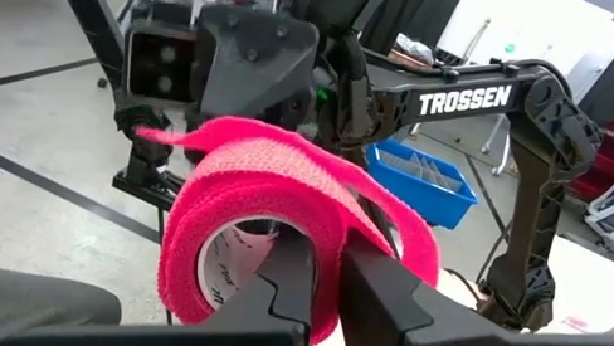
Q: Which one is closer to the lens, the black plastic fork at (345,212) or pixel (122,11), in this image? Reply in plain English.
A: I don't see the black plastic fork anywhere in the frame.
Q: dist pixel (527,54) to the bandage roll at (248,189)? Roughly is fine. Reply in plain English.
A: Roughly 4.9 m in a straight line.
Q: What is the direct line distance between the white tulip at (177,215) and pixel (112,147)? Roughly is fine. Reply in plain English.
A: I don't see the white tulip anywhere in the frame.
